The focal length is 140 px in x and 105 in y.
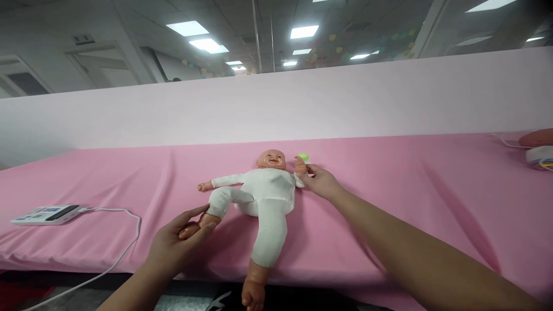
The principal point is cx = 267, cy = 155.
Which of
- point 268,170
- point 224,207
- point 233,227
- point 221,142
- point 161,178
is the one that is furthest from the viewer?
point 221,142

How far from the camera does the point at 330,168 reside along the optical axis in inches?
22.04

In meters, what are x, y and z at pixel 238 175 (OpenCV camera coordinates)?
(-0.105, 0.098, 0.501)

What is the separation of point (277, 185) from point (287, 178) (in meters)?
0.05

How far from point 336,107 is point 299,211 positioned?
1162 millimetres

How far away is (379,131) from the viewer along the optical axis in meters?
1.30

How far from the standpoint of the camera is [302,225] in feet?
1.09

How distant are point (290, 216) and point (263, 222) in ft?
0.35

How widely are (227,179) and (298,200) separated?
25.3cm

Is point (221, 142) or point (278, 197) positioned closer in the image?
point (278, 197)

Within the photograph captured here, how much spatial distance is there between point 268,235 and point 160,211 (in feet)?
1.20

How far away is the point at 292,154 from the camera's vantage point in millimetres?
708

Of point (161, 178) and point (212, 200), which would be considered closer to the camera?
point (212, 200)

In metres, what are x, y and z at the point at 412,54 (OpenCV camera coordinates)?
(1.619, -1.493, 1.548)

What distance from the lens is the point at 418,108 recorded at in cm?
150.7

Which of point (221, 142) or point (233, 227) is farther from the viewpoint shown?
point (221, 142)

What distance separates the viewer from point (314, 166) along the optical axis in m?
0.40

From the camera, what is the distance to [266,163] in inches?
18.59

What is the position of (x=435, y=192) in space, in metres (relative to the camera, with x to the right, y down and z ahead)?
(0.501, 0.147, 0.411)

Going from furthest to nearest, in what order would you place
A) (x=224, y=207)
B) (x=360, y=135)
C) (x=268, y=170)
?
(x=360, y=135) > (x=268, y=170) > (x=224, y=207)

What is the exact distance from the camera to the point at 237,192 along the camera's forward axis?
0.34 meters

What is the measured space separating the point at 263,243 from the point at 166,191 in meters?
0.45

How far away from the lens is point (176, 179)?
58.5 centimetres
